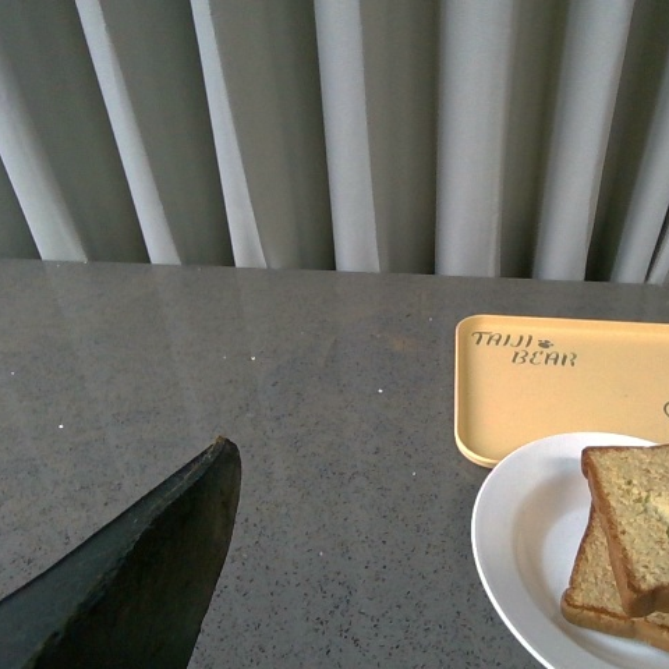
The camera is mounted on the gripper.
Is the gripper more to the left than the yellow tray at (535,377) is?
a: No
b: Yes
b
Let me know the depth of the plate at (531,505).
a: 382 mm
b: 599 mm
c: 939 mm
a
What left-right and up-down translation of the end effector aligns it with the plate at (531,505), leaving depth alone?
a: left by 76 mm / up by 219 mm
b: right by 76 mm / down by 219 mm
c: right by 76 mm / up by 219 mm
d: left by 76 mm / down by 219 mm
b
How much approach distance remains between the fingertips and the yellow tray at (535,377)?
a: 195 mm
b: 365 mm
b
